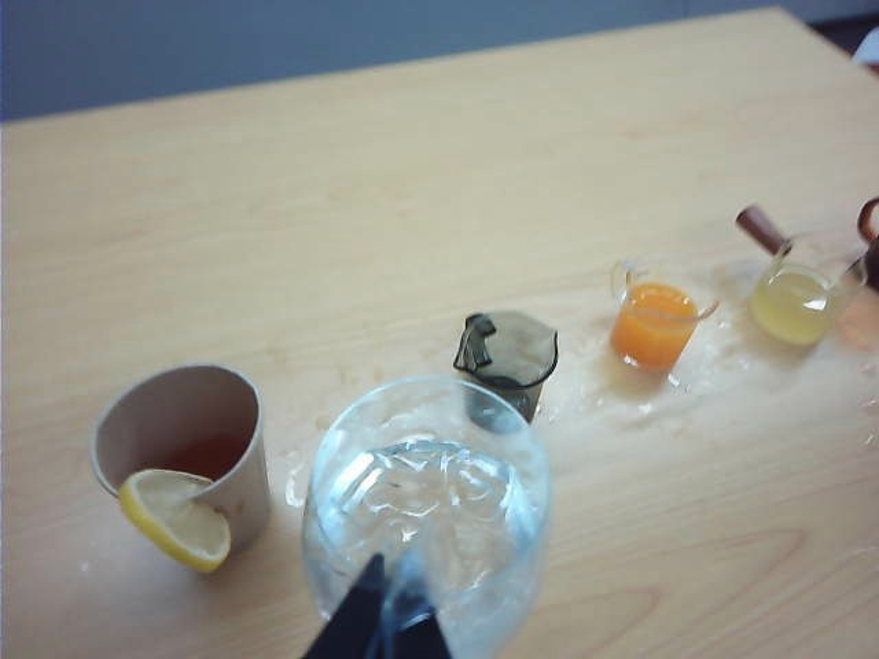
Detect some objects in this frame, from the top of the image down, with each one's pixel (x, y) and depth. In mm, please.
orange juice glass pitcher: [661, 308]; 425 mm
beige cup: [203, 419]; 339 mm
lemon slice: [160, 503]; 259 mm

